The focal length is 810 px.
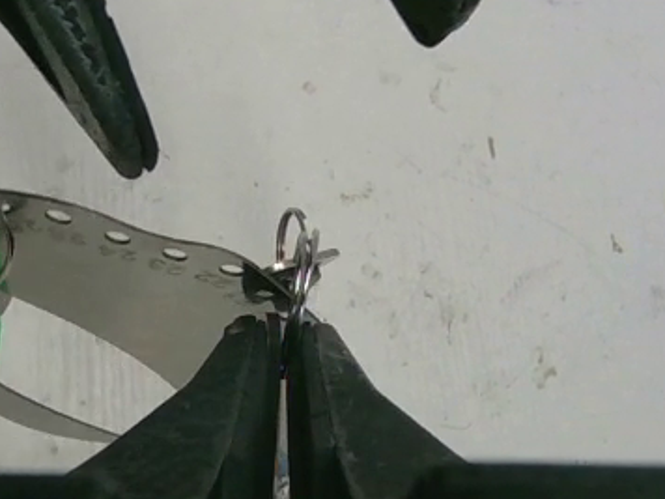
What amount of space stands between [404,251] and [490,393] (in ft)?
0.268

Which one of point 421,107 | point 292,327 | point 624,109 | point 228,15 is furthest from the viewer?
point 624,109

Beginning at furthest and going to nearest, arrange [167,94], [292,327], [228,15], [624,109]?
[624,109], [228,15], [167,94], [292,327]

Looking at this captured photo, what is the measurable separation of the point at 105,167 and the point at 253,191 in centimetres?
6.9

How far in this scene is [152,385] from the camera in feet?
1.103

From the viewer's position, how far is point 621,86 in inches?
20.29

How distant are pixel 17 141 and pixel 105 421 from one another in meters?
0.126

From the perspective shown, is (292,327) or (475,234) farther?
(475,234)

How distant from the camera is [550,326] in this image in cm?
43.3

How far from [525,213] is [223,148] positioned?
0.173 meters

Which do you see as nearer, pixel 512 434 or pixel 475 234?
pixel 512 434

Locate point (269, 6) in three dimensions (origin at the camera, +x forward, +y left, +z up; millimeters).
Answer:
(422, 33, 127)

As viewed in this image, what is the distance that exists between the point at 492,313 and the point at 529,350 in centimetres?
2.8

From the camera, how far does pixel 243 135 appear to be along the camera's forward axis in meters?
0.392

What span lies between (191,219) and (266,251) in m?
0.038

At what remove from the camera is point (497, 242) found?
1.431ft

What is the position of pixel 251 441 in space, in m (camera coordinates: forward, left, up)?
(0.099, 0.010, -0.023)

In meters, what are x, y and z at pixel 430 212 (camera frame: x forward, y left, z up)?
(0.423, -0.050, 0.019)

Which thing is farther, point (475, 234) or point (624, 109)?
point (624, 109)

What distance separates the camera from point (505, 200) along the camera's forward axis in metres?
0.447

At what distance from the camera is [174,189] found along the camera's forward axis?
1.207ft

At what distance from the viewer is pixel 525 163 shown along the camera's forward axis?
1.513 feet

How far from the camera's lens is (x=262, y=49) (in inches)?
16.18
